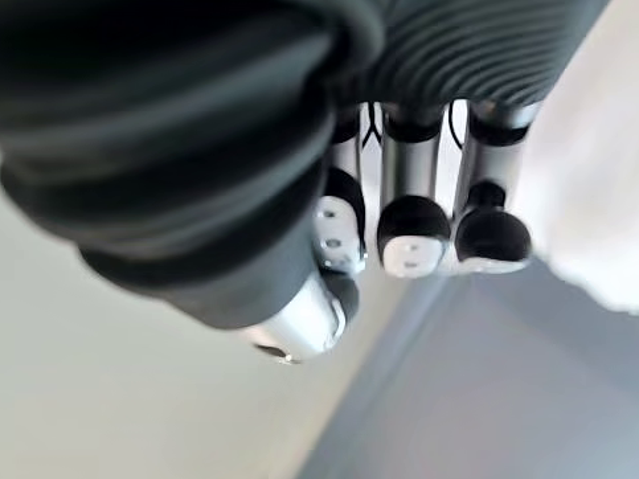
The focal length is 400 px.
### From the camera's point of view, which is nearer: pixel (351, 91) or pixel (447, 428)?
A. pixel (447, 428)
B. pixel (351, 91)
B

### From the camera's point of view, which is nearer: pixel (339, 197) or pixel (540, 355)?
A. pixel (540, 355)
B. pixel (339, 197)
B

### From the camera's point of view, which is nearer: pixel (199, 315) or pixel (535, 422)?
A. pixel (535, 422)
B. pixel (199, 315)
B

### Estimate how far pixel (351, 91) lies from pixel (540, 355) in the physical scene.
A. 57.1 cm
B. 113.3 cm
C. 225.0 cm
B

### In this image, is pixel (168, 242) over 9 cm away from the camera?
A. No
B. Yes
A

